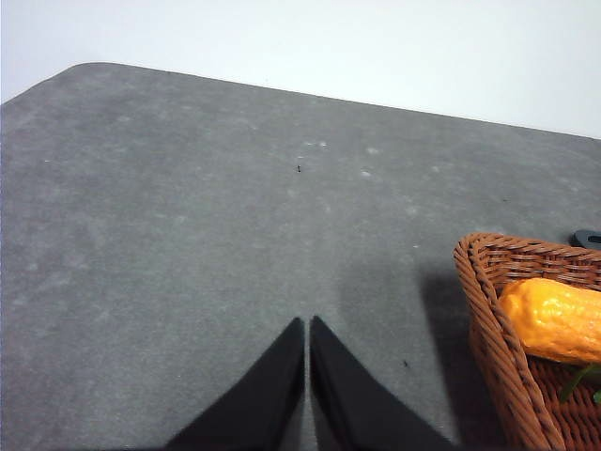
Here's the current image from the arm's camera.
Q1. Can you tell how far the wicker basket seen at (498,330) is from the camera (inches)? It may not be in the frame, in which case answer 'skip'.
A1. 8

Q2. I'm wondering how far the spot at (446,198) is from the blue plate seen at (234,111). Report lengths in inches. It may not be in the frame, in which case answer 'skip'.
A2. skip

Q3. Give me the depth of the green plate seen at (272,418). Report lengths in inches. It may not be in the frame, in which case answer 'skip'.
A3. skip

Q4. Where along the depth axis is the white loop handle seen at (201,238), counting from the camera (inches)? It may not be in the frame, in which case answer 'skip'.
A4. skip

